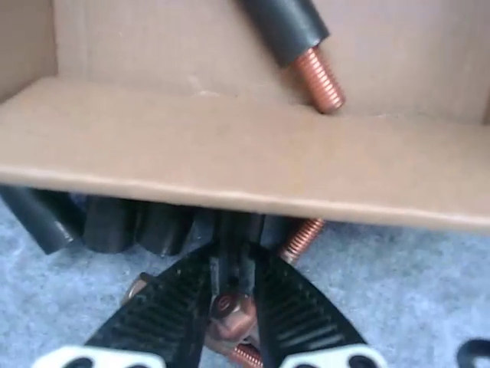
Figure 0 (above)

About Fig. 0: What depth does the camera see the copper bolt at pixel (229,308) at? 11.4 centimetres
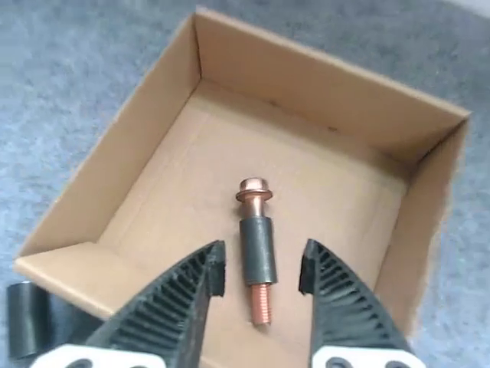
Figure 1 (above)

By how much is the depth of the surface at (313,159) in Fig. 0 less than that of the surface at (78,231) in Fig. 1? 8.0 centimetres
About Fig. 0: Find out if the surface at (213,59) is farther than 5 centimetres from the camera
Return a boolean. True
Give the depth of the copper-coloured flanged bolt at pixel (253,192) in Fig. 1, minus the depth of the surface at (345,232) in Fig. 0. 5.2 centimetres
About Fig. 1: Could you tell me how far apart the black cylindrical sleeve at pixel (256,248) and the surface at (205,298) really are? 7.3 centimetres
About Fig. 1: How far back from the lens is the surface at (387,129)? 19.8 centimetres
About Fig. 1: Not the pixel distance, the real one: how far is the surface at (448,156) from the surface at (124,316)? 16.2 centimetres
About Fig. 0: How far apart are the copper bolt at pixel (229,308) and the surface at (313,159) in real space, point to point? 5.8 centimetres
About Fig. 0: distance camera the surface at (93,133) 9.0 centimetres
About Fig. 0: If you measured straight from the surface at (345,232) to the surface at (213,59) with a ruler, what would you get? 7.9 centimetres
